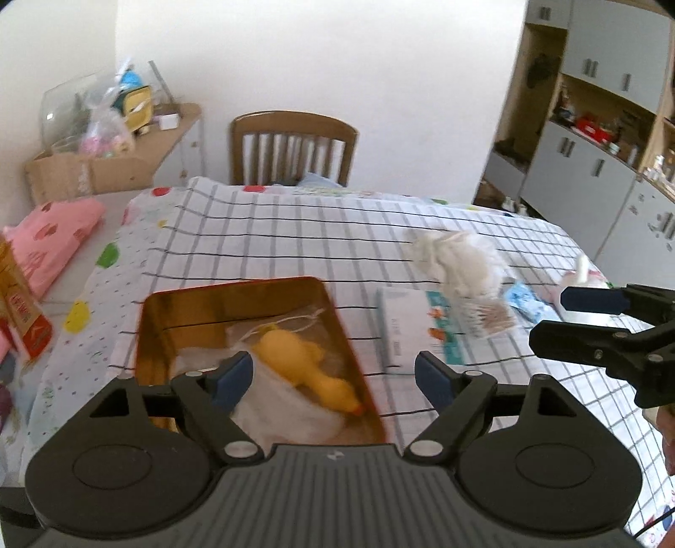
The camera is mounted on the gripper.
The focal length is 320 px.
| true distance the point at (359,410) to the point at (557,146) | 273 centimetres |
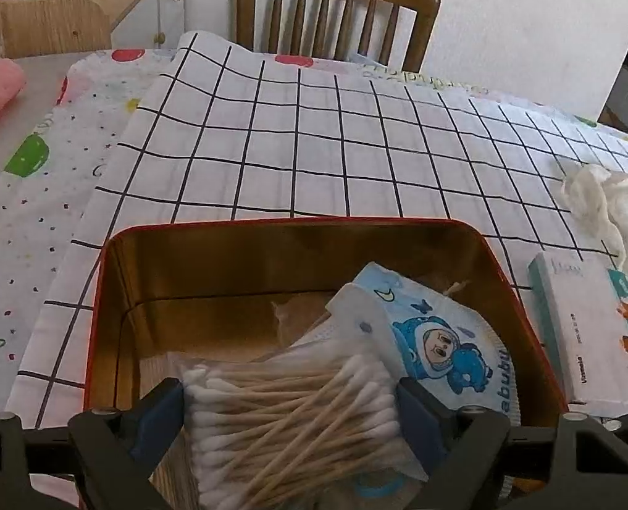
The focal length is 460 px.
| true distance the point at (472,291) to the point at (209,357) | 14 centimetres |
